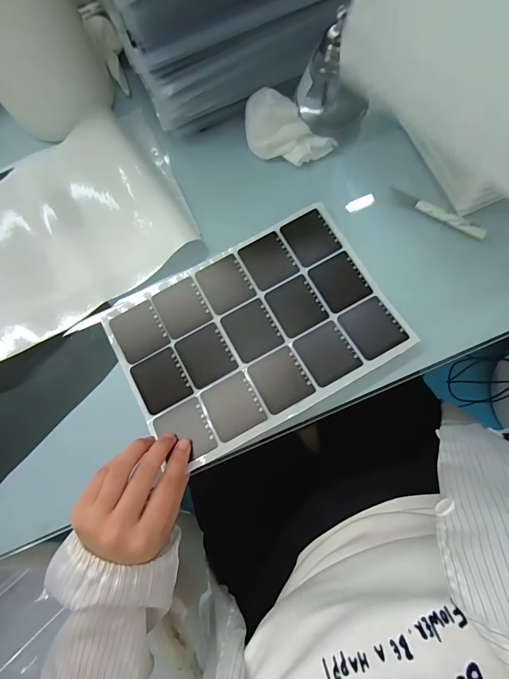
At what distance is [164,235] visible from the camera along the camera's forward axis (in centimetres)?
35.8

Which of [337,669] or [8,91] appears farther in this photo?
[8,91]

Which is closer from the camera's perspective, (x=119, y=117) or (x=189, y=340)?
(x=189, y=340)

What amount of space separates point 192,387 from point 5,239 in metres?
0.27

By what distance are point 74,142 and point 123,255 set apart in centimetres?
16.1

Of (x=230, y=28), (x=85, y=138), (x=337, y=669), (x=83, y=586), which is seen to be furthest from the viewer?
(x=85, y=138)

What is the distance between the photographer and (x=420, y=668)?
7.74 inches

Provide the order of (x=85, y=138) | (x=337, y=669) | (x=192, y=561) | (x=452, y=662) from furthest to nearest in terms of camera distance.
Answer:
(x=192, y=561) > (x=85, y=138) > (x=337, y=669) > (x=452, y=662)

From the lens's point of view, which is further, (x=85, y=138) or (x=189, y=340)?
(x=85, y=138)

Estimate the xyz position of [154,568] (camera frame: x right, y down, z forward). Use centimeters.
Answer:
(-8.3, 19.1, 27.4)

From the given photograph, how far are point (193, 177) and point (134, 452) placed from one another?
0.30 meters

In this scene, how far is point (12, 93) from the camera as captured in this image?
34.5 centimetres

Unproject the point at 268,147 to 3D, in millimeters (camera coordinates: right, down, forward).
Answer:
(15, -216, 371)

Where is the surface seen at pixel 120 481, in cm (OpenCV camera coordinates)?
(-10.5, 11.2, 25.8)

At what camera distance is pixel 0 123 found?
0.46 m

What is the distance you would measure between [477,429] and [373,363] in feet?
0.63

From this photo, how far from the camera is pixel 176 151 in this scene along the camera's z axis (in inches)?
15.14

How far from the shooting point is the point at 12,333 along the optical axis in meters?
0.34

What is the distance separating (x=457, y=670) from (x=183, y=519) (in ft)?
1.45

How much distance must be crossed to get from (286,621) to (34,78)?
22.24 inches

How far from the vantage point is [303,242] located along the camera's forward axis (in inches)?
14.08

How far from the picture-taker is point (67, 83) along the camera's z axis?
14.17 inches

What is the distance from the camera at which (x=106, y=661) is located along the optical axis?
268mm
